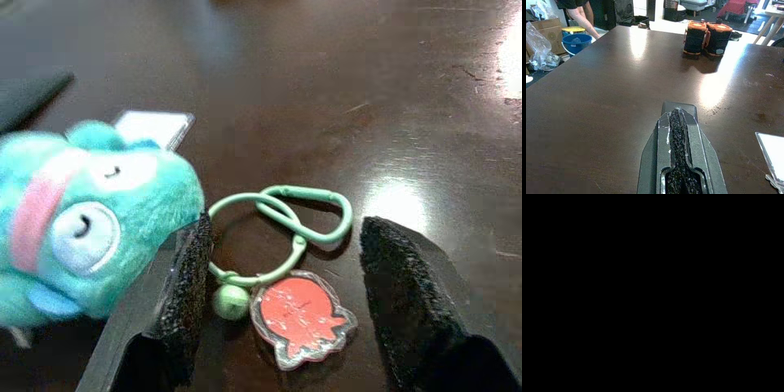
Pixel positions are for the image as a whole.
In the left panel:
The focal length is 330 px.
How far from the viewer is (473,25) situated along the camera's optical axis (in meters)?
0.176

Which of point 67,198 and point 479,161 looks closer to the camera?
point 67,198

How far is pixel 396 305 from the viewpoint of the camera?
3.32 inches

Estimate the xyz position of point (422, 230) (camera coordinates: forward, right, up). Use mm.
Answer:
(112, 55, -12)

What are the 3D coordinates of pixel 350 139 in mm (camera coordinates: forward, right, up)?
(146, 40, 25)

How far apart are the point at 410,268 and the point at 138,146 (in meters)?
0.103

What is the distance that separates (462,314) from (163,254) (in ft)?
0.226

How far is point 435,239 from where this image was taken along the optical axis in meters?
0.110

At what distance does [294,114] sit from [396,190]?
63 mm

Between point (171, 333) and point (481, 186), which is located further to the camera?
point (481, 186)

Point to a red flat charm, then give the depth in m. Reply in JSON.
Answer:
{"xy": [301, 314], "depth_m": 0.097}

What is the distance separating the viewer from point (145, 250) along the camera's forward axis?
9.7 centimetres

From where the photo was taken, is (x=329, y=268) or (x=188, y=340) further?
(x=329, y=268)

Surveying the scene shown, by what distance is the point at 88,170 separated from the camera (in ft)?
0.356

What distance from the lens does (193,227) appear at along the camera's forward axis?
9.9cm

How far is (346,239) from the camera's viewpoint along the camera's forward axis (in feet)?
0.386

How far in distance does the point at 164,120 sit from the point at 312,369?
147 millimetres

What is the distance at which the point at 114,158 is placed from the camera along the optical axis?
0.117 metres
